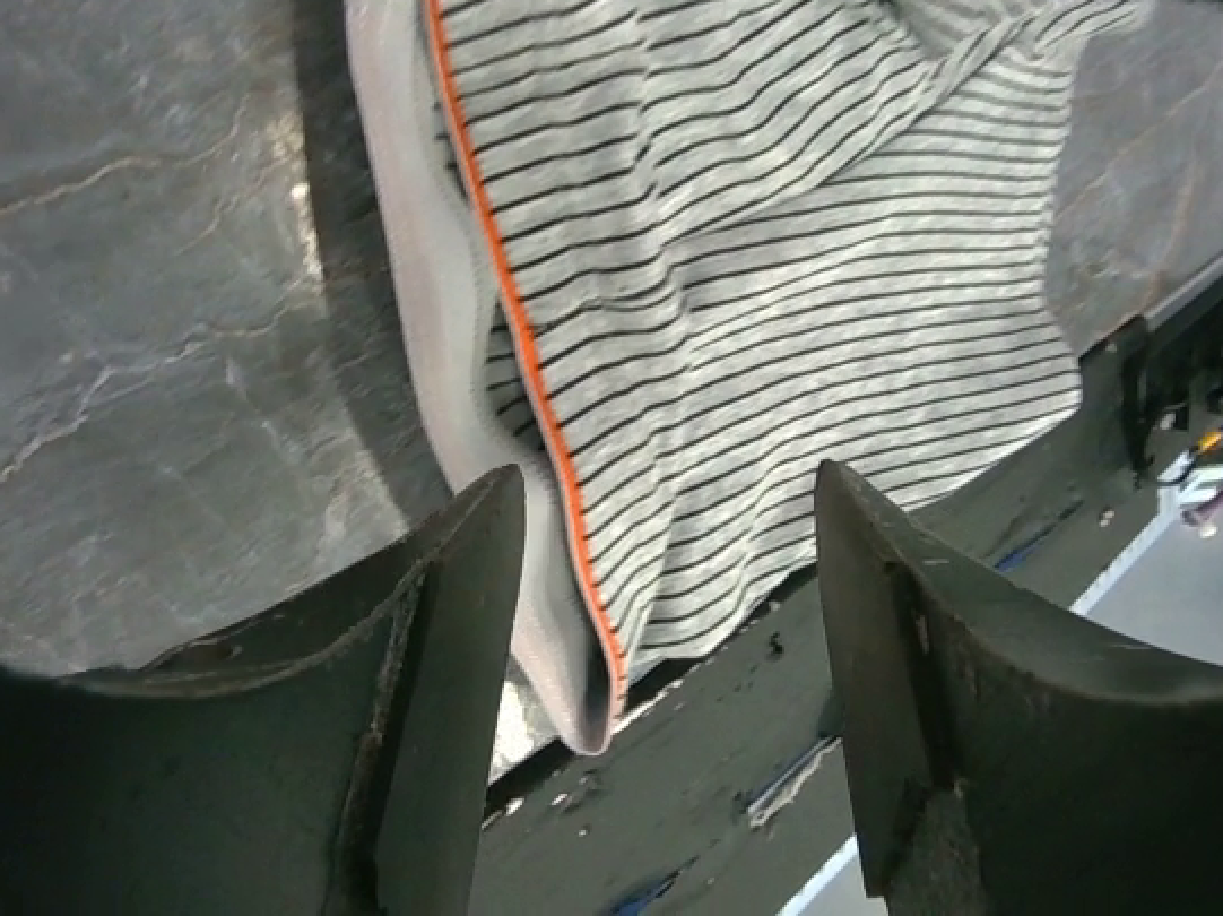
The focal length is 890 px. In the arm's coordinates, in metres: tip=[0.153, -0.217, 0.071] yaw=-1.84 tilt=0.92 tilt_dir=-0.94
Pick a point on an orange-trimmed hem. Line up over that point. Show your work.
Orange-trimmed hem: pixel (525, 351)
Going straight down, the gripper lands at: (512, 426)
Error right in the image ≈ 0.003 m
Error up in the image ≈ 0.016 m
Image right, in the arm's axes = (cos(yaw), sin(yaw)) = (cos(-1.84), sin(-1.84)) = (-0.266, -0.964)
Image up, in the arm's axes = (-sin(yaw), cos(yaw)) = (0.964, -0.266)
Move = error right × image right + error up × image up = 0.003 × (-0.266, -0.964) + 0.016 × (0.964, -0.266) = (0.015, -0.007) m
Goal = tip + move = (0.153, -0.217) + (0.015, -0.007) = (0.168, -0.224) m
Distance to move = √(0.015² + (-0.007)²) = 0.017 m
Lined up before moving (within 0.02 m)? 0.017 < 0.02, so yes
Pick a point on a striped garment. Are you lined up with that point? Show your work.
Striped garment: pixel (758, 102)
Going straight down, the gripper lands at: (512, 426)
Error right in the image ≈ 0.079 m
Error up in the image ≈ 0.072 m
Image right, in the arm's axes = (cos(yaw), sin(yaw)) = (cos(-1.84), sin(-1.84)) = (-0.266, -0.964)
Image up, in the arm's axes = (-sin(yaw), cos(yaw)) = (0.964, -0.266)
Move = error right × image right + error up × image up = 0.079 × (-0.266, -0.964) + 0.072 × (0.964, -0.266) = (0.048, -0.095) m
Goal = tip + move = (0.153, -0.217) + (0.048, -0.095) = (0.201, -0.312) m
Distance to move = √(0.048² + (-0.095)²) = 0.106 m
Lined up (within 0.02 m)? 0.106 ≥ 0.02, so no
